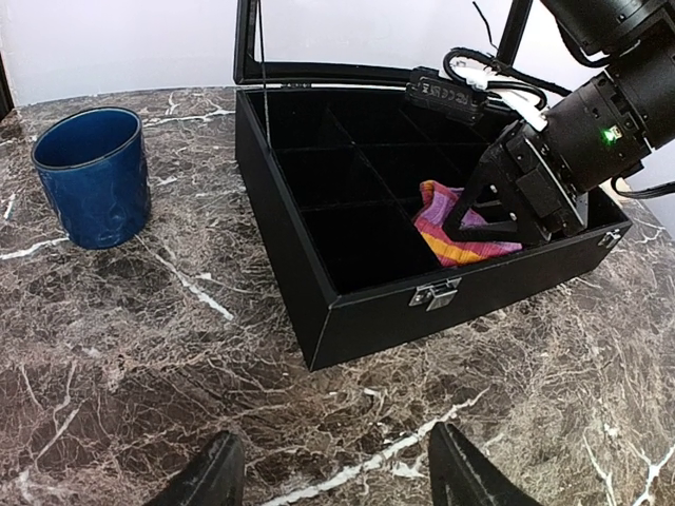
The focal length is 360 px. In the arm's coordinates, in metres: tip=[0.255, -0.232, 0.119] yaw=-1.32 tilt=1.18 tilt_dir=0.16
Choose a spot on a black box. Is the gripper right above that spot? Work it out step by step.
Black box: pixel (333, 187)
Going straight down, the gripper lands at: (298, 486)
Gap right in the image ≈ 0.018 m
Gap up in the image ≈ 0.236 m
Image right, in the arm's axes = (cos(yaw), sin(yaw)) = (cos(-1.32), sin(-1.32)) = (0.248, -0.969)
Image up, in the arm's axes = (-sin(yaw), cos(yaw)) = (0.969, 0.248)
Move = gap right × image right + gap up × image up = 0.018 × (0.248, -0.969) + 0.236 × (0.969, 0.248) = (0.233, 0.041) m
Target = tip + move = (0.255, -0.232) + (0.233, 0.041) = (0.488, -0.191) m
Length of the move = √(0.233² + 0.041²) = 0.237 m
Lined up (within 0.02 m)? 0.237 ≥ 0.02, so no
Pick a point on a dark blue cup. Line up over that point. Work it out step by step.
Dark blue cup: pixel (90, 162)
Going straight down, the gripper lands at: (298, 486)
Gap right in the image ≈ -0.153 m
Gap up in the image ≈ 0.152 m
Image right, in the arm's axes = (cos(yaw), sin(yaw)) = (cos(-1.32), sin(-1.32)) = (0.248, -0.969)
Image up, in the arm's axes = (-sin(yaw), cos(yaw)) = (0.969, 0.248)
Move = gap right × image right + gap up × image up = -0.153 × (0.248, -0.969) + 0.152 × (0.969, 0.248) = (0.109, 0.186) m
Target = tip + move = (0.255, -0.232) + (0.109, 0.186) = (0.364, -0.046) m
Length of the move = √(0.109² + 0.186²) = 0.216 m
Lined up before moving (within 0.02 m)? 0.216 ≥ 0.02, so no
